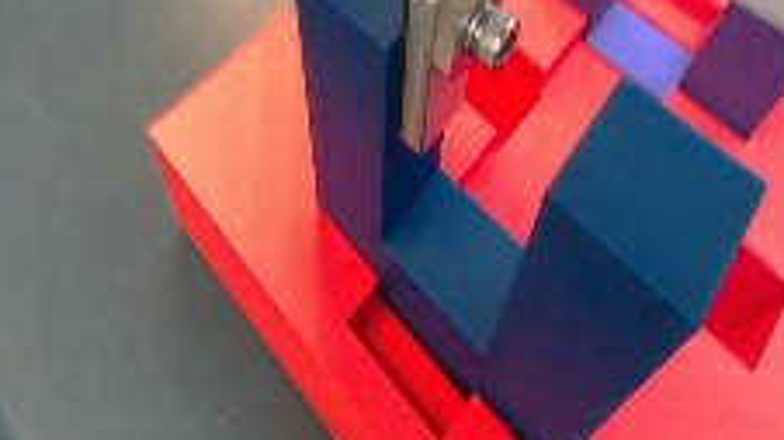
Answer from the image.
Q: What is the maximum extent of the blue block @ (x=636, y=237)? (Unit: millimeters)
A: about 85 millimeters
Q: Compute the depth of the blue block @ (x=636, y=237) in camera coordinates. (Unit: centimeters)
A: about 10.4 centimeters
